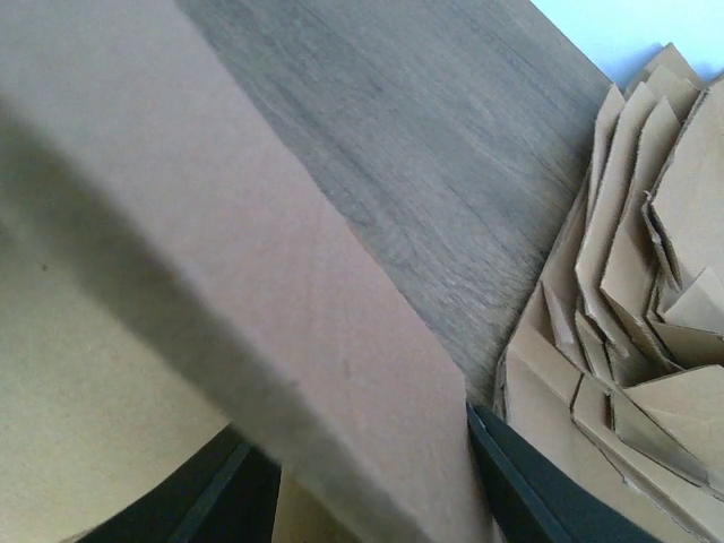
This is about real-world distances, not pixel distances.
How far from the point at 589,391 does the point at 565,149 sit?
0.203m

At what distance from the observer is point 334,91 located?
11.47 inches

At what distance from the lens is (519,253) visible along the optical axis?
1.011ft

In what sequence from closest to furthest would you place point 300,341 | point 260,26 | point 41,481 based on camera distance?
point 300,341, point 41,481, point 260,26

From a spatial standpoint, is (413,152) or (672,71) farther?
(672,71)

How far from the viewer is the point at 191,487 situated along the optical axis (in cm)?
6.1

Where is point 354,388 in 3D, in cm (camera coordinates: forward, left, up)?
(6.7, 0.1, -1.8)

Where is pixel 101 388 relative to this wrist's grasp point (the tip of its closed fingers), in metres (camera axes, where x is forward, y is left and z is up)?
(0.066, 0.097, -0.009)

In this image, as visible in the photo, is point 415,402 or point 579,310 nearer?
point 415,402

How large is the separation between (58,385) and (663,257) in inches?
12.84

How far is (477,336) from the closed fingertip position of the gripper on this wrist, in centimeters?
18.9

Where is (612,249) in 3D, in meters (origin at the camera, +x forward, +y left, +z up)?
(0.282, -0.163, 0.014)

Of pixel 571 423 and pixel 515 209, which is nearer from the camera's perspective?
pixel 571 423

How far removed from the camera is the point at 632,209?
305 mm

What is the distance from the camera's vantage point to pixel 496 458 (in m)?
0.073

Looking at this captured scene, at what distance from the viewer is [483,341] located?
0.271 meters

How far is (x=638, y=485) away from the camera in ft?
0.851

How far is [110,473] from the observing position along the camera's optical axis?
16.1 centimetres

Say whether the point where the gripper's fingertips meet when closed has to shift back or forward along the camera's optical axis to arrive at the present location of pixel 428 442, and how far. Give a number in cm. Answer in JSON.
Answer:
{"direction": "back", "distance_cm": 1.9}

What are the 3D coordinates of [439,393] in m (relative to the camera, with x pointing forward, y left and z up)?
(0.090, -0.016, -0.025)

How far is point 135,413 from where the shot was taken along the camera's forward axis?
0.540ft

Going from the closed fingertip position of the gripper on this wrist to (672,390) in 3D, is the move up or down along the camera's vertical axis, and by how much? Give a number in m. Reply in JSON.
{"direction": "down", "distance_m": 0.030}

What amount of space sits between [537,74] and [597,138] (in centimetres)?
9.7

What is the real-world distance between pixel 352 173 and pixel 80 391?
0.184 meters

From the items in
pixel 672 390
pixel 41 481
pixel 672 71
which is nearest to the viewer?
pixel 41 481

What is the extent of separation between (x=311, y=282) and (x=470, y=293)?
8.74 inches

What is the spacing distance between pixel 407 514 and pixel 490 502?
2.5 cm
